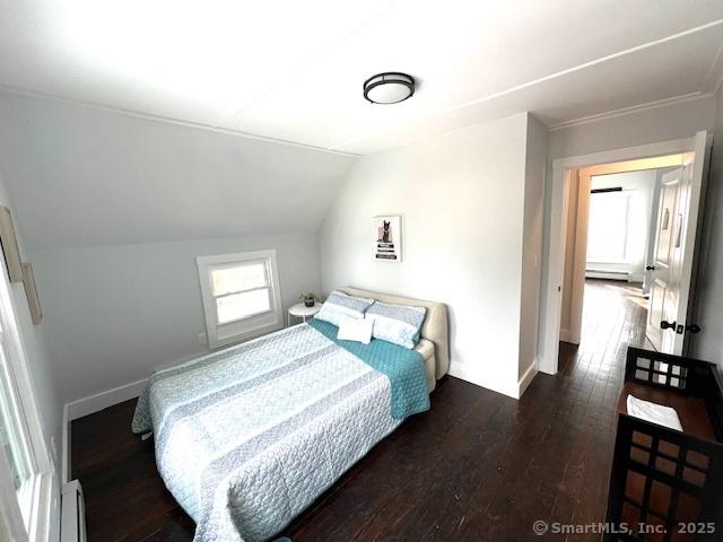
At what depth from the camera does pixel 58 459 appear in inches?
73.8

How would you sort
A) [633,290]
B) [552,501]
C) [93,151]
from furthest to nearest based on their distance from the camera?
[633,290] → [93,151] → [552,501]

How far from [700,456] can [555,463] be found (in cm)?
90

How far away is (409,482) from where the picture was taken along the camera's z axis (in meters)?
1.86

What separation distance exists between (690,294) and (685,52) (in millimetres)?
1602

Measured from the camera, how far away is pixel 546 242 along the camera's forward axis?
2842mm

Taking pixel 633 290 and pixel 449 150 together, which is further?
pixel 633 290

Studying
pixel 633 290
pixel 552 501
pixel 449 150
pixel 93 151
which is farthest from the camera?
pixel 633 290

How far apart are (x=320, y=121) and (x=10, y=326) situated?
2162 millimetres

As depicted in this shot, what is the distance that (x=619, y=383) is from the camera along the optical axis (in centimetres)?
279

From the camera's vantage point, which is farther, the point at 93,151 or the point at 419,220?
the point at 419,220

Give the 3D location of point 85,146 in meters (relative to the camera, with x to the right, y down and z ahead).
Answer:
(-1.92, -0.87, 2.06)

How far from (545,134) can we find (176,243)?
377 centimetres

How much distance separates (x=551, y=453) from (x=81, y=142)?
12.7ft

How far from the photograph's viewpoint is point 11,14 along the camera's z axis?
1.08m

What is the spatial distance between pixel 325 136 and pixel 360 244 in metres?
1.41

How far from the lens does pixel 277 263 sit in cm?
401

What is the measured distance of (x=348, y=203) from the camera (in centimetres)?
381

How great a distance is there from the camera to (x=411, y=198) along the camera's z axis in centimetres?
307

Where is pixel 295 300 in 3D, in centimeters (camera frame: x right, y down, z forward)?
(-96, 43, 427)

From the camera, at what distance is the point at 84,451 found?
2250 millimetres

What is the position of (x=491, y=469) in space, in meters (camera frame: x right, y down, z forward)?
(0.85, 1.30, 1.93)
